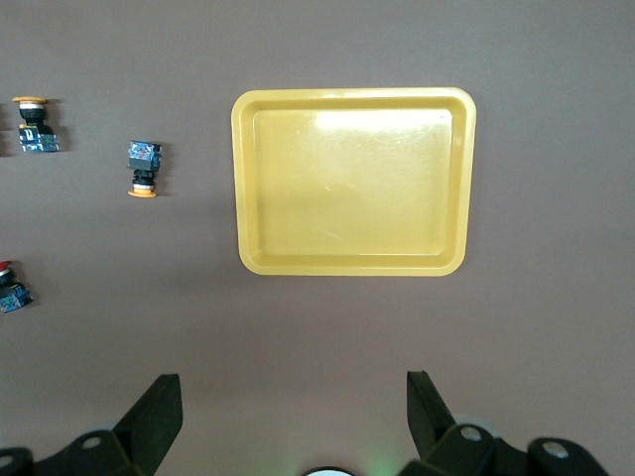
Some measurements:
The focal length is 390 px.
Q: Give me the direct distance from the spot at 291,17 to the spot at 135,54.
[A] 22.9 cm
[B] 47.2 cm
A: [A]
Q: Give me the direct distance from the spot at 99,170 to the spot at 307,305.
[A] 112.5 cm
[B] 38.4 cm
[C] 192.5 cm
[D] 65.8 cm
A: [B]
Q: Give me the direct distance from the spot at 587,24 to the spot at 133,284.
[A] 75.6 cm
[B] 45.3 cm
A: [A]
Q: Which of these is closer to the viewer: the spot at 133,284 or the spot at 587,24?
[A] the spot at 133,284
[B] the spot at 587,24
A: [B]
Q: Give me the range from the camera to the spot at 99,170.
[A] 206.8 cm
[B] 110.2 cm
[C] 58.7 cm
[D] 388.3 cm
A: [C]
